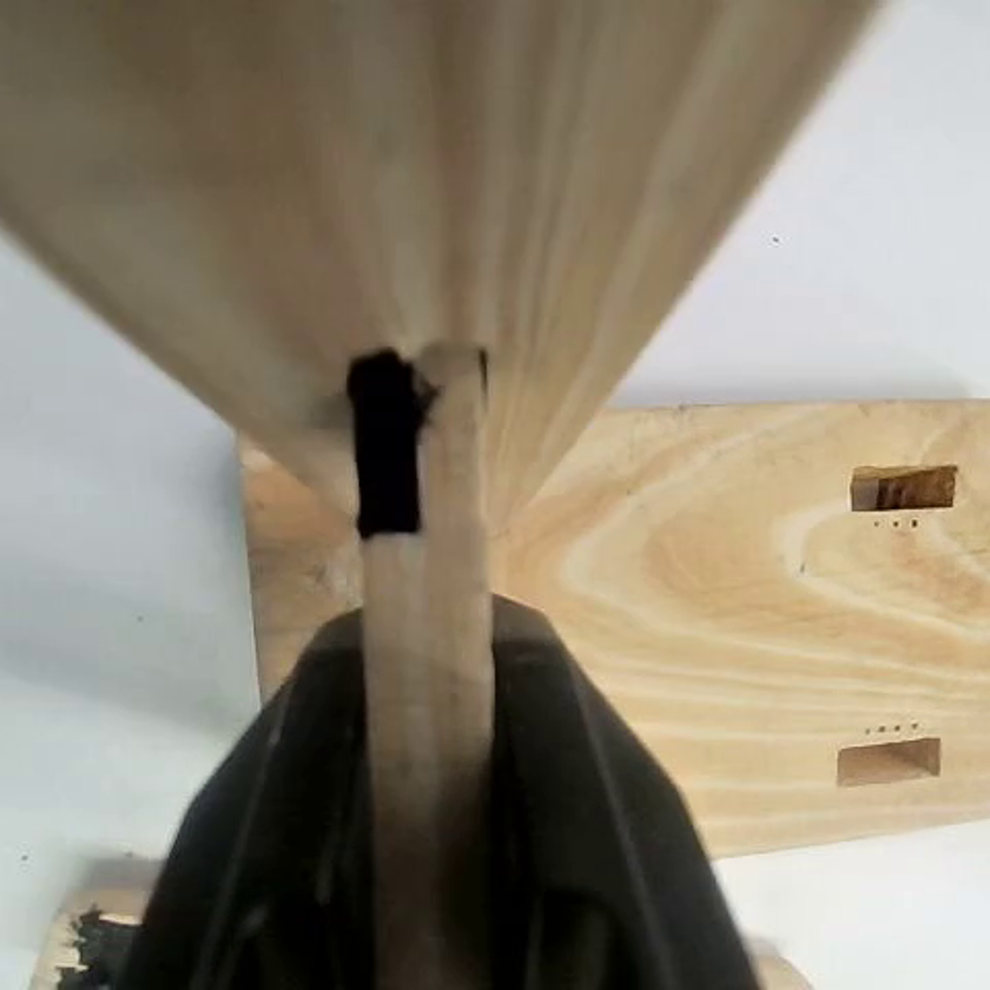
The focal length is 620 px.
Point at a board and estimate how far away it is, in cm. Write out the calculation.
Location: (762, 576)
Endpoints: (765, 407), (775, 846)
Size in the image = sqrt((775 - 765)**2 + (846 - 407)**2) = 439 px
Actual size ~ 10.7 cm
Distance = focal length * actual size / size in the image = 620 * 10.7 / 439 = 15.1 cm
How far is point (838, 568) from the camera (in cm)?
15.1
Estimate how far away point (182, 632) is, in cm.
16.1
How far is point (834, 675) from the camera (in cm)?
15.3
